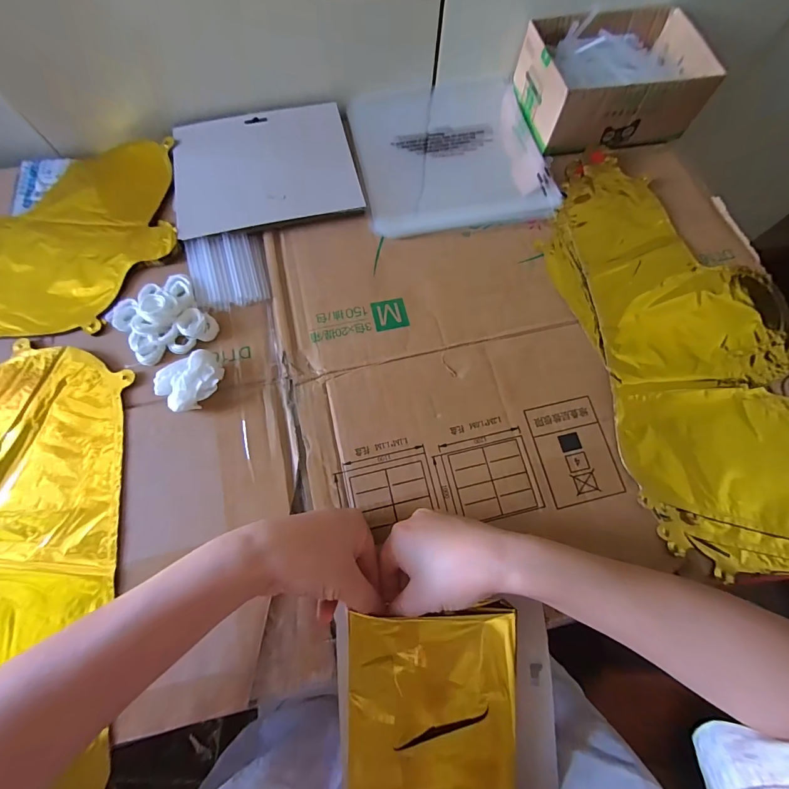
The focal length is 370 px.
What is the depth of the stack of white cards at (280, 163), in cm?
41.1
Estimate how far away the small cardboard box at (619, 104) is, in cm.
44.1
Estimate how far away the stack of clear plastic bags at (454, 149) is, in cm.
44.3
